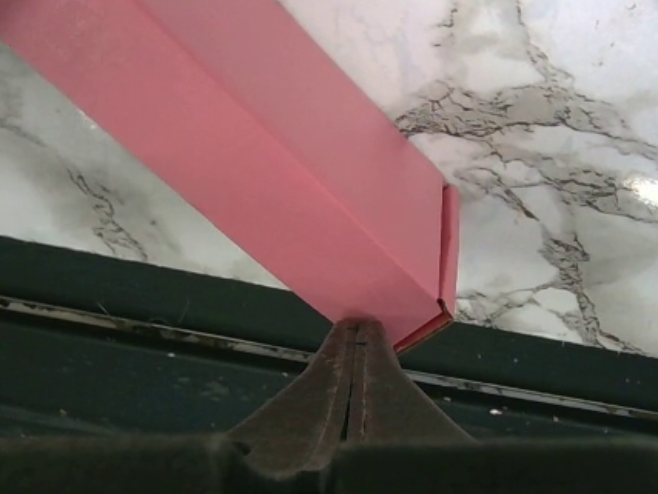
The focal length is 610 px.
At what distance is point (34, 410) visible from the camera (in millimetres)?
275

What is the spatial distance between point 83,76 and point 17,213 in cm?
13.2

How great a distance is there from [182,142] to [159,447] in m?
0.102

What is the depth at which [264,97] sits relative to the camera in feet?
0.448

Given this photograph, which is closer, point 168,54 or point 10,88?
point 168,54

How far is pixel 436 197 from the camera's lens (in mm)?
188

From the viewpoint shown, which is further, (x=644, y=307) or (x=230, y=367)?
(x=230, y=367)

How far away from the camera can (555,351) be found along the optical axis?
23.8 centimetres

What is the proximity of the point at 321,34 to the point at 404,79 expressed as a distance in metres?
0.031

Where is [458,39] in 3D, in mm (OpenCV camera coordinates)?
(42, -67, 193)

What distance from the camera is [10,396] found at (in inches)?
10.78

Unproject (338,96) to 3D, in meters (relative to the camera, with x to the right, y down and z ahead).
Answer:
(0.003, -0.045, 0.180)

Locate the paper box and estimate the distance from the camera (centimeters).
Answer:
[228, 116], 12.7 centimeters

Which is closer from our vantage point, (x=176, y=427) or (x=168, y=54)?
(x=168, y=54)

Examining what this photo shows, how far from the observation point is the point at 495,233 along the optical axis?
0.712ft

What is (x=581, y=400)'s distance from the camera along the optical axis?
252 mm

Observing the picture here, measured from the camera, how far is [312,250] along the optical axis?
0.138 metres

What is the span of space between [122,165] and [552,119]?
0.499 feet
